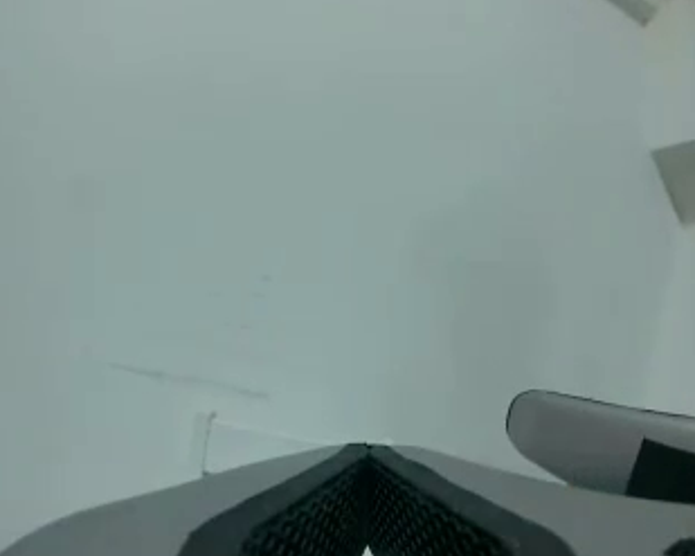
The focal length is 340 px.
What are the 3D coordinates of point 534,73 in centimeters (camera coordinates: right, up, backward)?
(41.9, 46.8, -64.0)

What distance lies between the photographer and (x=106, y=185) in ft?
1.792

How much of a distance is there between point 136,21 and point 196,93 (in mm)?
244

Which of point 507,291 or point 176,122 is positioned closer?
point 176,122

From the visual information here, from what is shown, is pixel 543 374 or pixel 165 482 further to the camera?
pixel 543 374

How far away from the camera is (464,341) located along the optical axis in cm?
62.6

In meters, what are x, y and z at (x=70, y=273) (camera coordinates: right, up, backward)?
(-0.519, 0.009, -0.540)

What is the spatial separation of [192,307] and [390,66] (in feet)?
1.932

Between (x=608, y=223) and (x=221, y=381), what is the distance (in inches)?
35.27

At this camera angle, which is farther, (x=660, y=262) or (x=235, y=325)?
(x=660, y=262)

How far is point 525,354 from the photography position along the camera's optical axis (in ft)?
2.110

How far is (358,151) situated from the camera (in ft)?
1.961

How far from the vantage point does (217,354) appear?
573 millimetres

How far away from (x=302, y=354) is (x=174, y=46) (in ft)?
2.123

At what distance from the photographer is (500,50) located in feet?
2.067

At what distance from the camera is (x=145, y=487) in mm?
555

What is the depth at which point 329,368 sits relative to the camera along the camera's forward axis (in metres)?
0.596

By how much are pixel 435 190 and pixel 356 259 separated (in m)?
0.201

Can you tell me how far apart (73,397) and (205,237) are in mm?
416

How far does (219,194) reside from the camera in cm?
57.1

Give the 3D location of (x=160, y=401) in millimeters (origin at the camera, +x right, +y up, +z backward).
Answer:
(-344, -226, -561)
